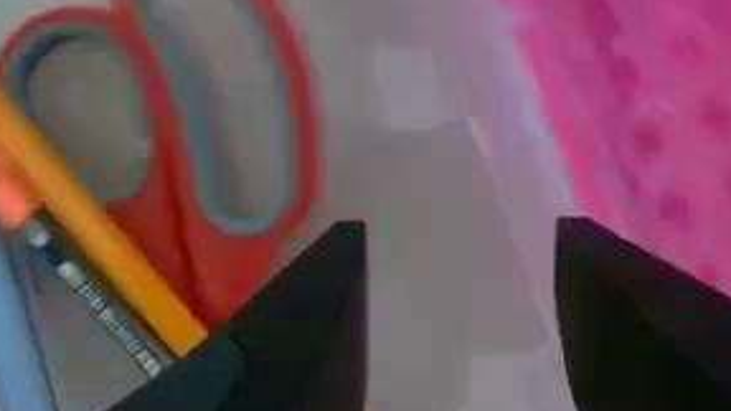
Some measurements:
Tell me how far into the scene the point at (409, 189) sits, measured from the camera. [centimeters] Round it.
The distance from the camera to the point at (409, 189) is 18 centimeters.
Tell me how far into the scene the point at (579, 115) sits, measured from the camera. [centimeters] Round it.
The distance from the camera to the point at (579, 115) is 18 centimeters.
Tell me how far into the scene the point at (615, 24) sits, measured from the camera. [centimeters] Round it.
The distance from the camera to the point at (615, 24) is 18 centimeters.
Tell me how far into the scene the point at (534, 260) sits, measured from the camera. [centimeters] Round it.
The distance from the camera to the point at (534, 260) is 18 centimeters.
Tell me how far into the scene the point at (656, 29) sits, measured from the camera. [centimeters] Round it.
The distance from the camera to the point at (656, 29) is 18 centimeters.
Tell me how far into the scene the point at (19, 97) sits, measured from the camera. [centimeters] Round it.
The distance from the camera to the point at (19, 97) is 18 centimeters.
